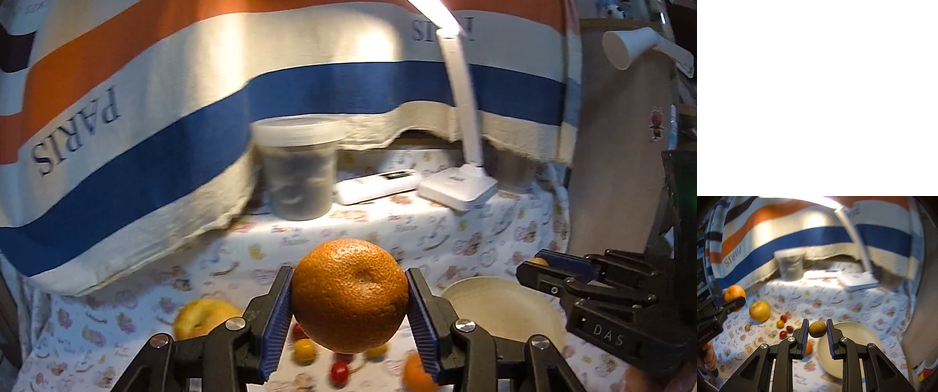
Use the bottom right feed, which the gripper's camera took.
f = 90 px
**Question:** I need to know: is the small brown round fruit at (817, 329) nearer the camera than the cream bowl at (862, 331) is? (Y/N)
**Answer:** Y.

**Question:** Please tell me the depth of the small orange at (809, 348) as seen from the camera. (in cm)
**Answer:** Around 20 centimetres.

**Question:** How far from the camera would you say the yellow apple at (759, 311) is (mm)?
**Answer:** Around 282 millimetres.

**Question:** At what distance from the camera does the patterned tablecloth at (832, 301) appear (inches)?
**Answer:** Around 11 inches.

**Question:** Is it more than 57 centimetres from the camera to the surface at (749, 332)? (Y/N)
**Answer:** N.

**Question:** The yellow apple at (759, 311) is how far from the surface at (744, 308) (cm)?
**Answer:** Around 20 centimetres.

